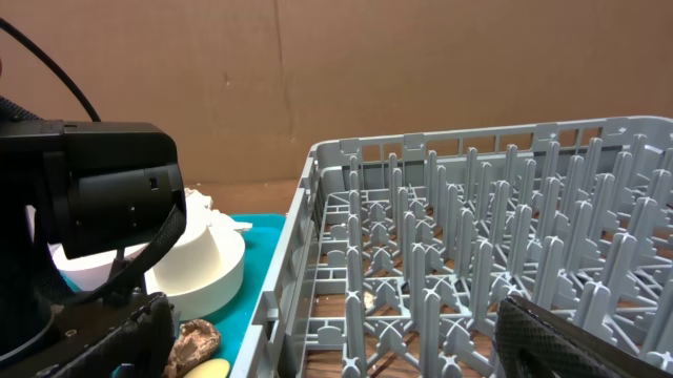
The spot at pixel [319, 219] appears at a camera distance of 45 cm.
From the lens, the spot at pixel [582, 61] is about 51 cm away.
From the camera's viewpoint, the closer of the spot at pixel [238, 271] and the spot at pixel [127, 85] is the spot at pixel [238, 271].
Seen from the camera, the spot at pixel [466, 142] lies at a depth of 49 cm.
